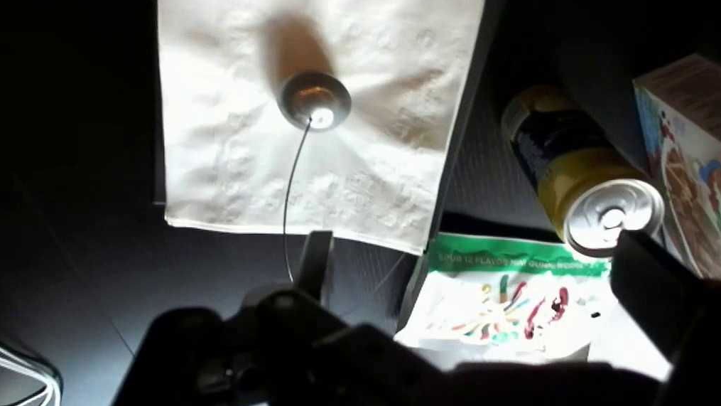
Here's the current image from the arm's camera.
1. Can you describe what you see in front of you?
On a dark surface there is a white paper sheet with a small round metallic object and a thin wire on it, next to a gold and dark can, a green and white packet of gummy worms, and part of a colourful box.
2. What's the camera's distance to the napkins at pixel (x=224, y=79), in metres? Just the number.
0.285
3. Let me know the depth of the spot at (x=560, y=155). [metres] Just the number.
0.303
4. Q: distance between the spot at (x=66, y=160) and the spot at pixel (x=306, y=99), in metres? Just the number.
0.248
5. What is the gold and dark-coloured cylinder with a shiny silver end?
A drink can
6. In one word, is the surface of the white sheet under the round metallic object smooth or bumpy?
Bumpy
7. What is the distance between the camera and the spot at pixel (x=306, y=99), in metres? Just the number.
0.277
